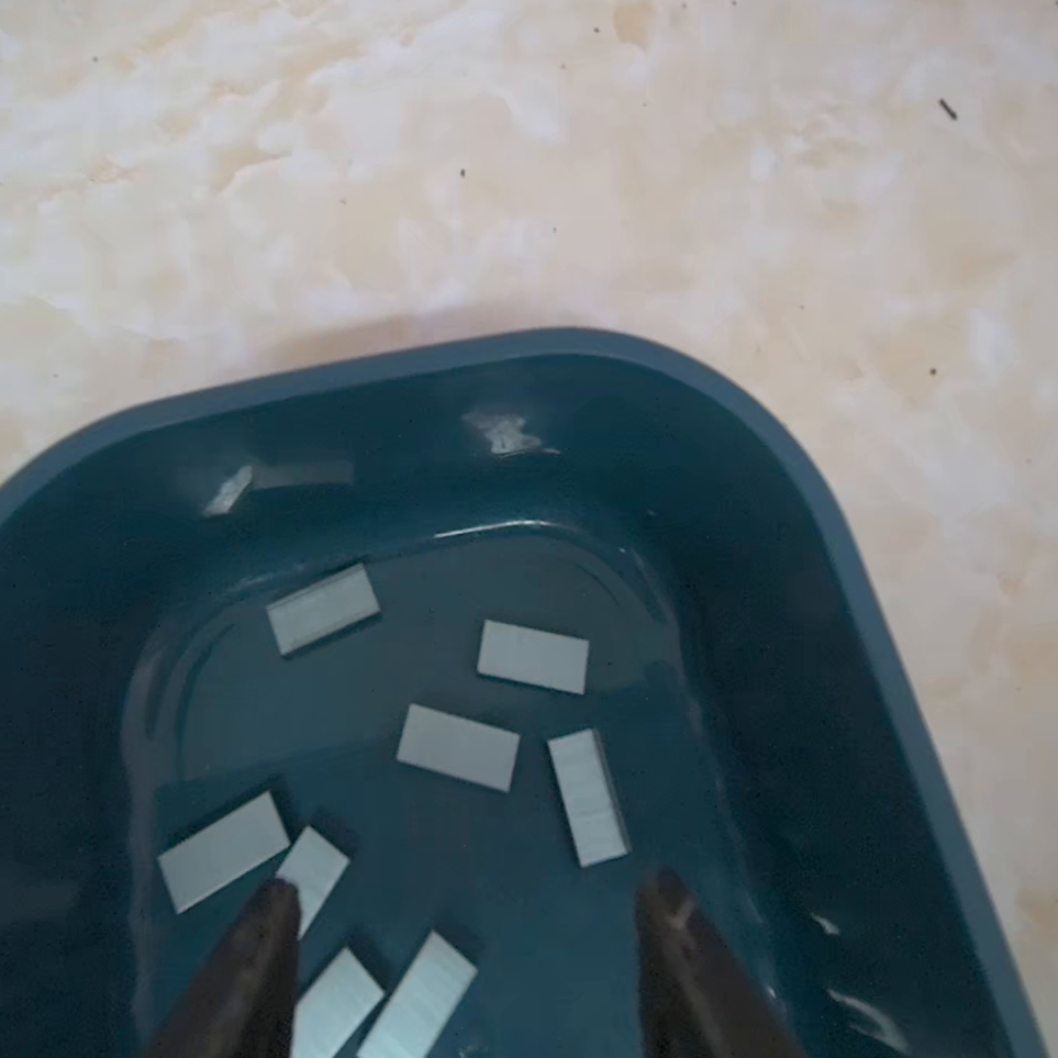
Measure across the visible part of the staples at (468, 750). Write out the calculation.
True size ≈ 2.7 cm
Opposite edges: (402, 731), (514, 764)
Size in pixels = √((514 - 402)² + (764 - 731)²) = 117 px
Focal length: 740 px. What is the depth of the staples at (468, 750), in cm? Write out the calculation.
Depth = focal length × true size / size in pixels = 740 × 2.7 / 117 = 17.1 cm
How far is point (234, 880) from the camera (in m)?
0.165
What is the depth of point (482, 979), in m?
0.163
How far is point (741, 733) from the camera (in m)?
0.170
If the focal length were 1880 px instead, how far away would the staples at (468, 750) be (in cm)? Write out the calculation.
Depth = focal length × true size / size in pixels = 1880 × 2.7 / 117 = 43.4 cm
